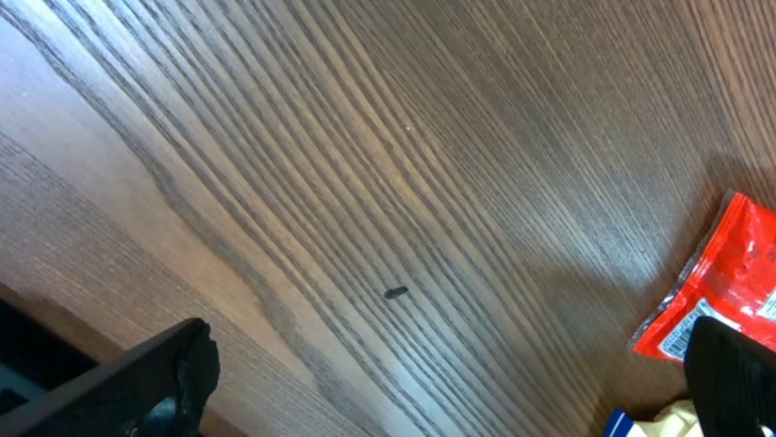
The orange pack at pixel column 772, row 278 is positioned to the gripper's right.
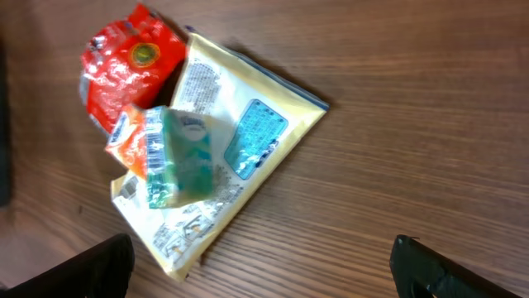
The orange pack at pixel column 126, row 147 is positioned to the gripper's left.
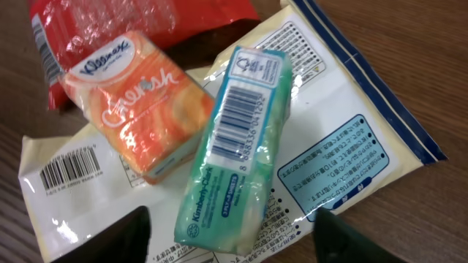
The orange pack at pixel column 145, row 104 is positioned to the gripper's left.
